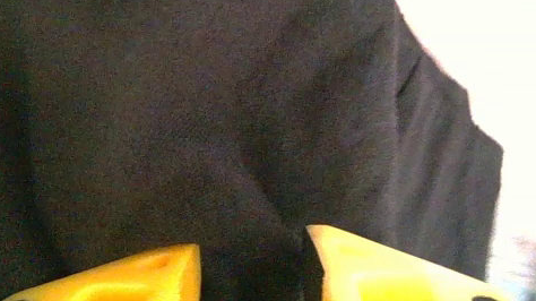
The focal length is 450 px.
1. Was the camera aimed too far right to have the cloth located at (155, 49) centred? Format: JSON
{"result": "yes"}
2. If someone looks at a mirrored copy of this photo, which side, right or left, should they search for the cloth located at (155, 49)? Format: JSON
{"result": "right"}
